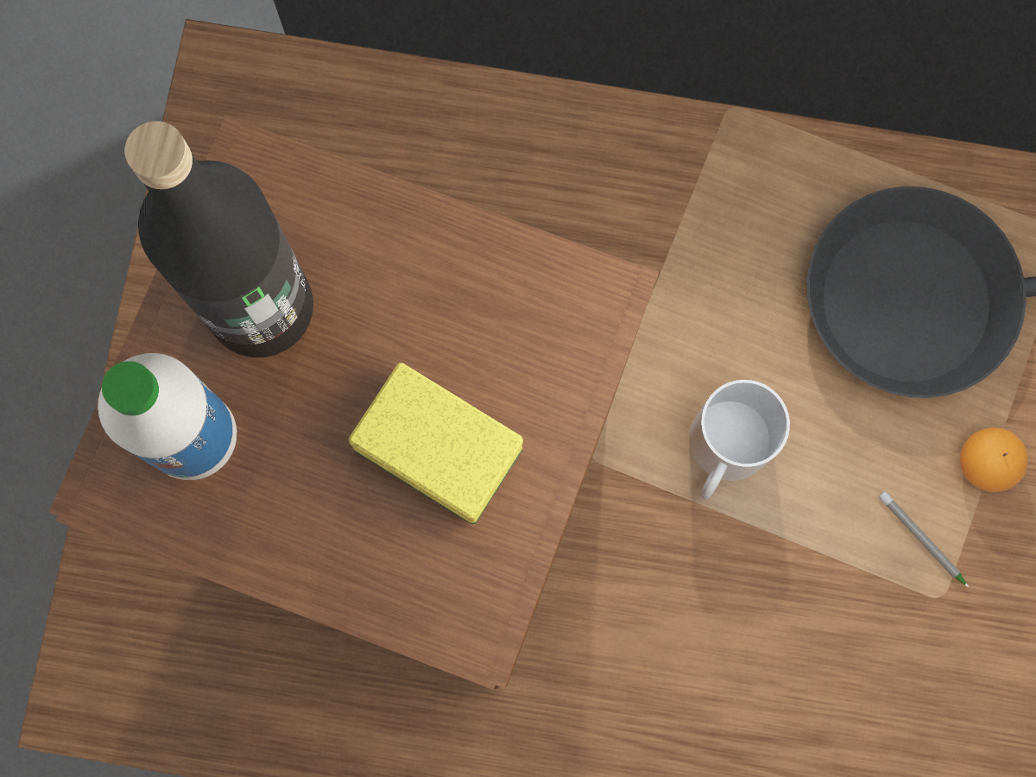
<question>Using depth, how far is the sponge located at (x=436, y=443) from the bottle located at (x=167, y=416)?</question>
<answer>approximately 0.18 metres</answer>
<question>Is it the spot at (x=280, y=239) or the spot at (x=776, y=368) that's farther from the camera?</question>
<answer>the spot at (x=776, y=368)</answer>
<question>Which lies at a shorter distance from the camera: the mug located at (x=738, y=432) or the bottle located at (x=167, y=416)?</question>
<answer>the bottle</answer>
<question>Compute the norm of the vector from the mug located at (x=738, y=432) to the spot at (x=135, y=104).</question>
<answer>approximately 1.24 metres</answer>
